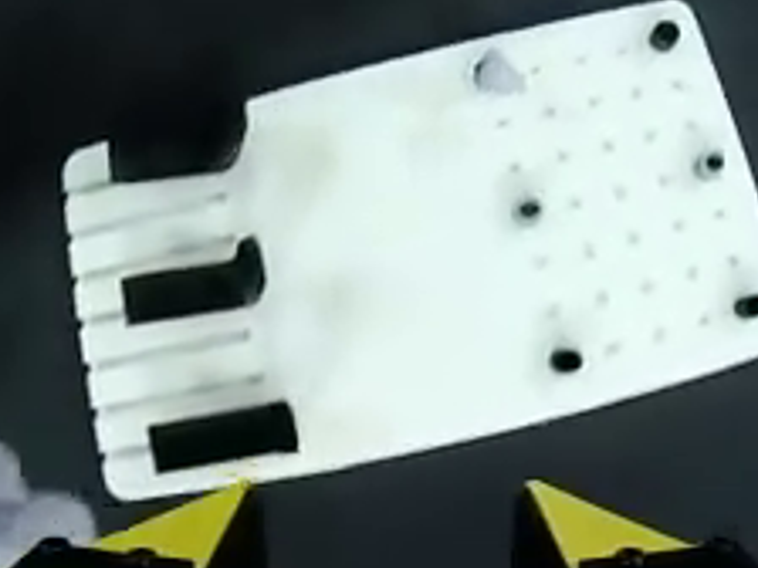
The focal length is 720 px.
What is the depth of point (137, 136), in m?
0.278
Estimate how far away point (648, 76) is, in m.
0.290
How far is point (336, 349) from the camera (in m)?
0.280
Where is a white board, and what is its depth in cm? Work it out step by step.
Location: (472, 211)
Endpoints: (366, 67), (460, 441)
Apparent size = √((460 - 366)² + (441 - 67)²) = 386 px
Actual size ≈ 16.0 cm
Distance from the camera = focal length · actual size / apparent size = 720 · 16.0 / 386 = 29.8 cm
